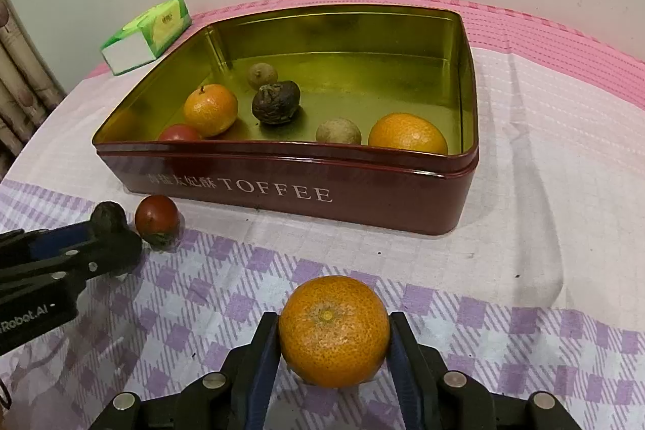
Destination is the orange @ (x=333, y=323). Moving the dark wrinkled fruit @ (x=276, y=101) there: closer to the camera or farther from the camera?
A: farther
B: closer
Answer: B
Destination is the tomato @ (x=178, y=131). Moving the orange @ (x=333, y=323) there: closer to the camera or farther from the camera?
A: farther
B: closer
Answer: A
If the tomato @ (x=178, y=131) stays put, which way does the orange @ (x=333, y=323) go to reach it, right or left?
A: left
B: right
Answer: A
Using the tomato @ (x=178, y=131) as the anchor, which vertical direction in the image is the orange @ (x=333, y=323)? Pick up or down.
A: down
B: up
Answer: A
